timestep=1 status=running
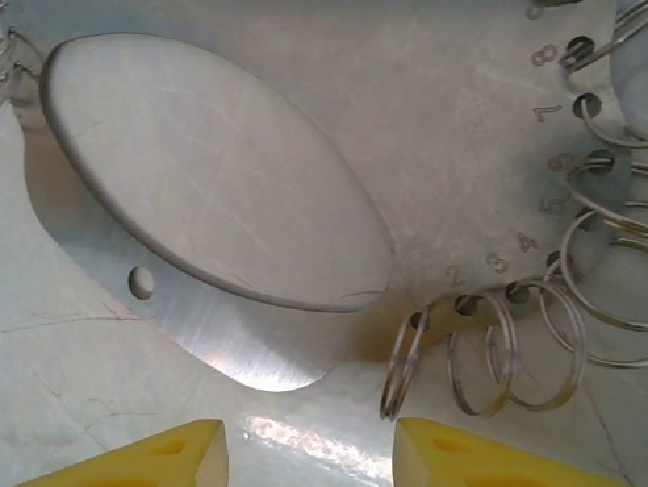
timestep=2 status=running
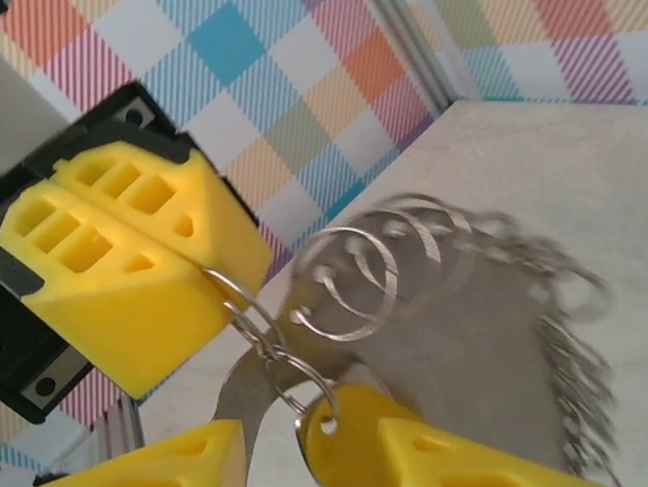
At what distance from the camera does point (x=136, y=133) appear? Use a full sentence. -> In this image, the depth of point (x=136, y=133) is roughly 134 mm.
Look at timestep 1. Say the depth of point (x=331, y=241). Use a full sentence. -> Point (x=331, y=241) is at a depth of 114 mm.
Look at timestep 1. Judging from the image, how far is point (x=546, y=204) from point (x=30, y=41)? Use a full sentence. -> distance from point (x=546, y=204) to point (x=30, y=41) is roughly 148 mm
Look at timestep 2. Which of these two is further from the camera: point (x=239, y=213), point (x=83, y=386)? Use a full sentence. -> Measured from the camera, the farther of point (x=239, y=213) and point (x=83, y=386) is point (x=83, y=386).
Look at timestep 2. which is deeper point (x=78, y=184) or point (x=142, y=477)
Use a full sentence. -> Of point (x=78, y=184) and point (x=142, y=477), the one sitting further away is point (x=78, y=184).
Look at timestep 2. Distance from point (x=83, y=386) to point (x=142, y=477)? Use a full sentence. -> From point (x=142, y=477) to point (x=83, y=386) it is 823 mm.
